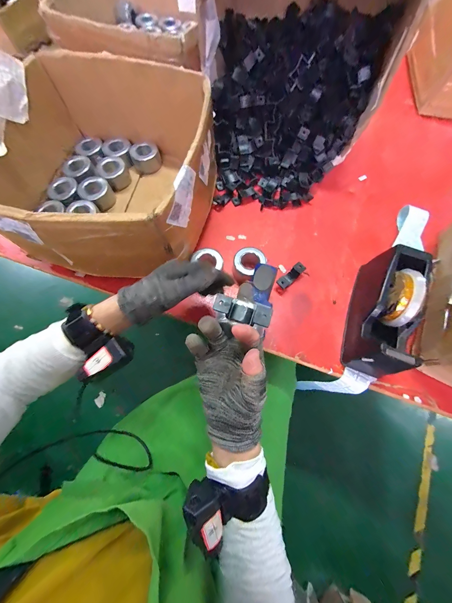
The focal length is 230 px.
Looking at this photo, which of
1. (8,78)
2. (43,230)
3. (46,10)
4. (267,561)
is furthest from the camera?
(46,10)

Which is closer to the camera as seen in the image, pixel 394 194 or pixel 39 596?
pixel 39 596

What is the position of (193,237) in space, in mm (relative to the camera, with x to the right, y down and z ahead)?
(-57, -113, 396)

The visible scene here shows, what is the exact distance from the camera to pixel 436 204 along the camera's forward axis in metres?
0.48

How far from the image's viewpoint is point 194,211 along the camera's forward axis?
0.37m

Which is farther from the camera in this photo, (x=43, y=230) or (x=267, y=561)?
(x=43, y=230)

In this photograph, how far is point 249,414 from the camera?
0.23 meters

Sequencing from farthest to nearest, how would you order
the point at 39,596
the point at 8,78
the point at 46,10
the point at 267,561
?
the point at 46,10, the point at 8,78, the point at 267,561, the point at 39,596

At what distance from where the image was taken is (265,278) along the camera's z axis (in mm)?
359

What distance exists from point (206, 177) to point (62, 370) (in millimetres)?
364

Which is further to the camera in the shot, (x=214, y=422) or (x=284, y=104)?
(x=284, y=104)

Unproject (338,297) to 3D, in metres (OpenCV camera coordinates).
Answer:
(0.212, -0.008, 0.425)

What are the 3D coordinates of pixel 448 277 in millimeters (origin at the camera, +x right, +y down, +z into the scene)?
(369, -39, 374)

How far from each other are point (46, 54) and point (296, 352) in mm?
679

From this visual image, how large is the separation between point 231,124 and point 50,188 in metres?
0.40

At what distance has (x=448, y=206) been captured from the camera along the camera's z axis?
0.48 metres

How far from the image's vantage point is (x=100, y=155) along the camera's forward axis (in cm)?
49.7

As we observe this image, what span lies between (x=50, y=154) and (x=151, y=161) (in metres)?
0.20

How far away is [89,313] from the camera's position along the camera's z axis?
280 millimetres

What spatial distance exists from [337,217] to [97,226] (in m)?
0.46

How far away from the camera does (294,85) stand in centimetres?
44.5

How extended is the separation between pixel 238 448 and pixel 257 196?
1.553ft

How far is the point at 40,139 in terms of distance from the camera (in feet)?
1.43
